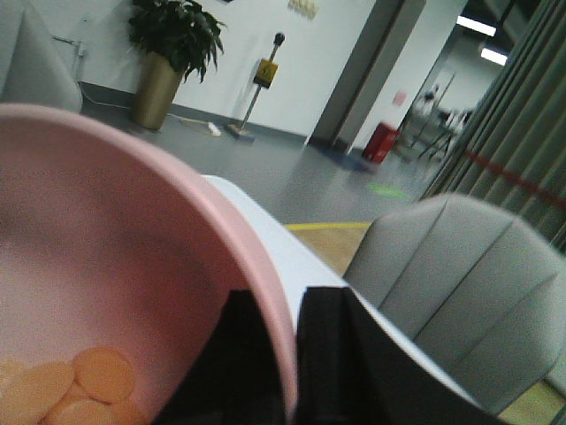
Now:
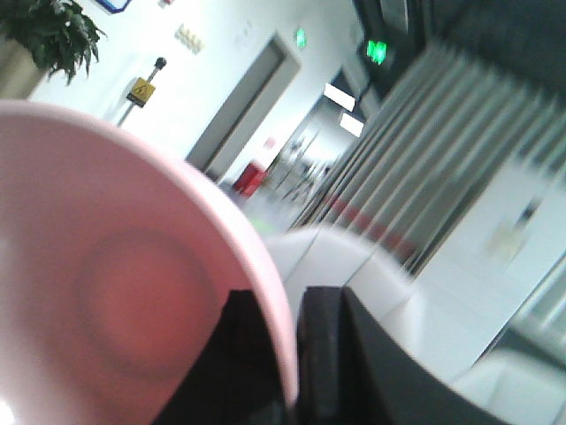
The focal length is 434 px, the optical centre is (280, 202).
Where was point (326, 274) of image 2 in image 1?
[463, 246]
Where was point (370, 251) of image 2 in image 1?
[511, 220]
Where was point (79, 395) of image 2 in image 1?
hidden
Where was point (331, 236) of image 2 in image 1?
[462, 204]
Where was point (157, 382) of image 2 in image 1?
hidden
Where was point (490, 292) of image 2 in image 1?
out of view
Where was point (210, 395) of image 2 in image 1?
on the gripper
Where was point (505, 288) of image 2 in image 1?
out of view
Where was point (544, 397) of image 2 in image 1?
out of view
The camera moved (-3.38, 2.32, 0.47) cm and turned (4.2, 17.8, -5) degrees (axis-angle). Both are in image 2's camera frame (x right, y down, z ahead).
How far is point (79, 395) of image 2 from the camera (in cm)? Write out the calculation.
Match in image 1: hidden, so can't triangulate
Depth by eye ≈ 15.7 cm
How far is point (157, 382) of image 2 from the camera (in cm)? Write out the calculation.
Match in image 1: hidden, so can't triangulate
Depth by eye ≈ 15.9 cm
